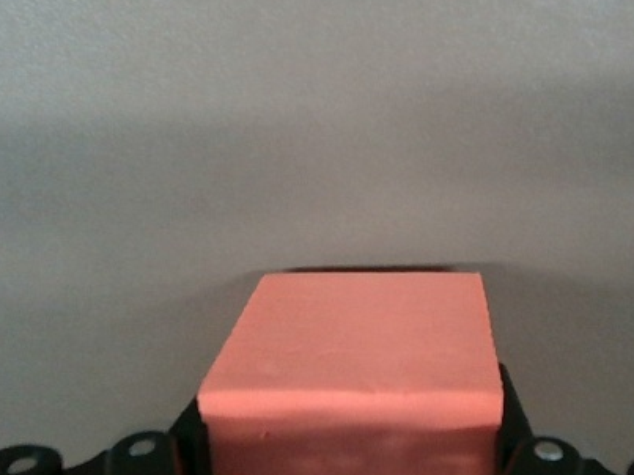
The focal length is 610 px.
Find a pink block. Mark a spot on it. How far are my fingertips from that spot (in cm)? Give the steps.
Where the fingertips would meet: at (363, 408), depth ≈ 16.4 cm
Pink block: at (350, 398), depth ≈ 11.8 cm
Ahead = object depth - fingertip depth = 11.8 - 16.4 = -4.6 cm
Right of the fingertips ≈ 0.0 cm
Down from the fingertips ≈ -1.9 cm
Distance = sqrt(ahead^2 + right^2 + down^2) = sqrt((-4.6)^2 + 0.0^2 + (-1.9)^2) = 5.0 cm
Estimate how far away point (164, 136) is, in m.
0.174
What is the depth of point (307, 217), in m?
0.180
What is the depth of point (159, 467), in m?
0.106
